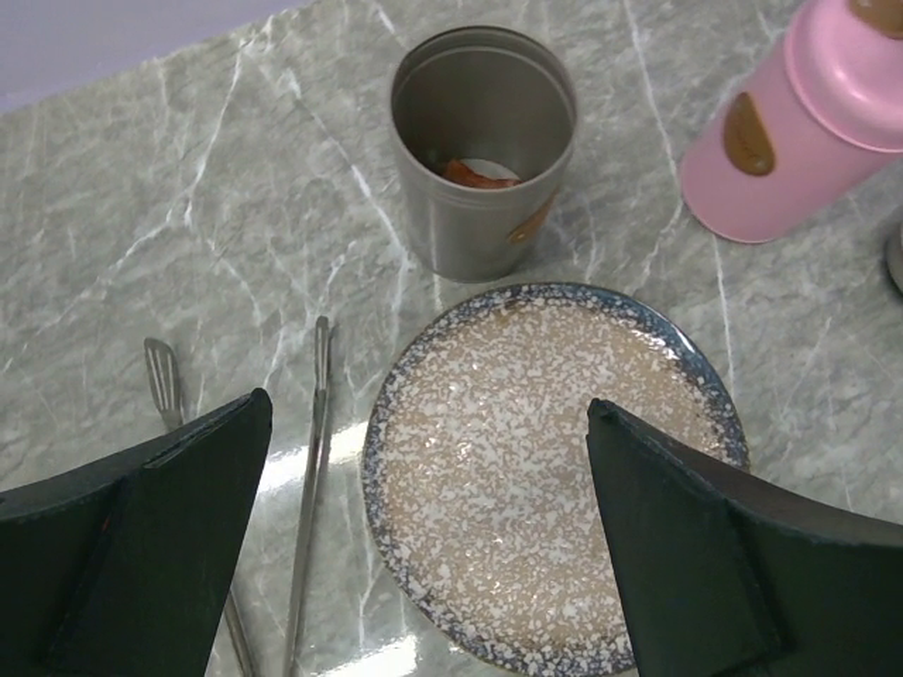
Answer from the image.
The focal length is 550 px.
The speckled plate @ (484, 514) is how far from the camera? Give it in inches. Reply in plain English. -> Seen from the camera, the speckled plate @ (484, 514) lies at a depth of 15.5 inches.
how much do we shift the wrist sideways to center the fingers on the pink container @ (813, 123)
Give it in inches. Reply in plain English. -> The side-to-side move that centers the gripper on the pink container @ (813, 123) is 8.2 inches right.
how far do the fingers have to go forward to get to the pink container @ (813, 123)
Give it in inches. Reply in plain English. -> The axial distance from the jaws to the pink container @ (813, 123) is 8.4 inches.
State the lateral offset of the cup @ (484, 99) with respect to the gripper tips. Give it in inches. Reply in plain English. -> For the fingers to line up with the cup @ (484, 99), the hand should shift 1.0 inches right.
Give the lateral move that would center the gripper on the pink lid @ (844, 66). Give it in inches. Reply in plain English. -> The side-to-side move that centers the gripper on the pink lid @ (844, 66) is 8.2 inches right.
